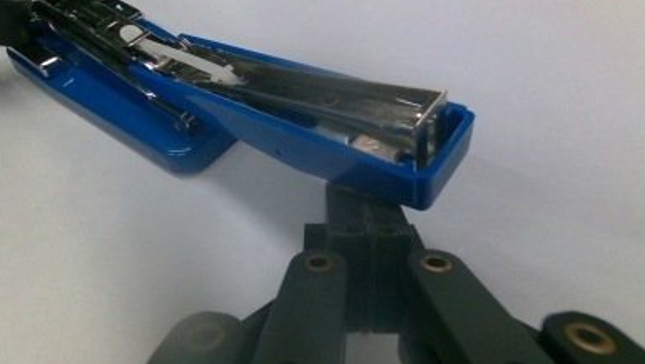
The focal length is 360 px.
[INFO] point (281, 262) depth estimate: 4.6 inches.
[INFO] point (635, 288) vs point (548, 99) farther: Point (548, 99).
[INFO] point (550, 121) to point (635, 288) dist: 2.7 inches.
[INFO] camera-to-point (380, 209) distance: 3.2 inches.
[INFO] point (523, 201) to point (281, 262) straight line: 3.4 inches.
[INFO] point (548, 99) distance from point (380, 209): 4.7 inches.
